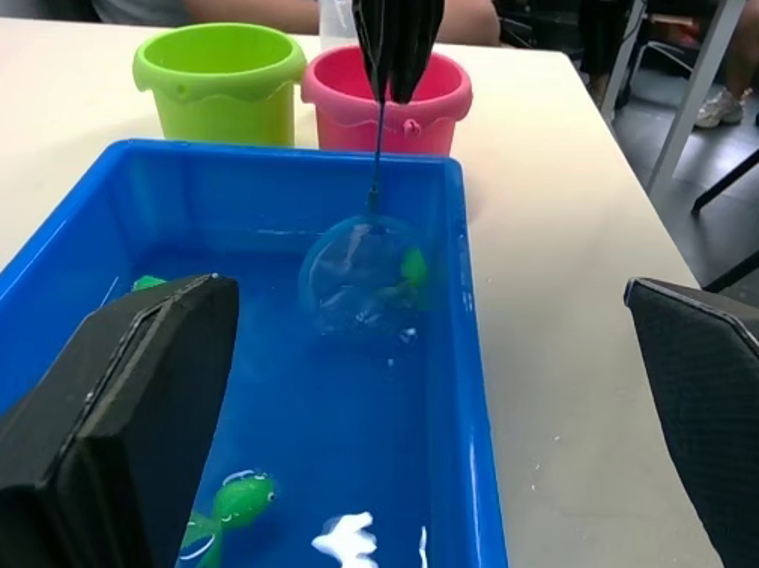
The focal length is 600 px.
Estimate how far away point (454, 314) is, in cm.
23.5
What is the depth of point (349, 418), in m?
0.265
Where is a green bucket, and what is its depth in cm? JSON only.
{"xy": [220, 78], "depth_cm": 38.4}
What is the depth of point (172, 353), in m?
0.070
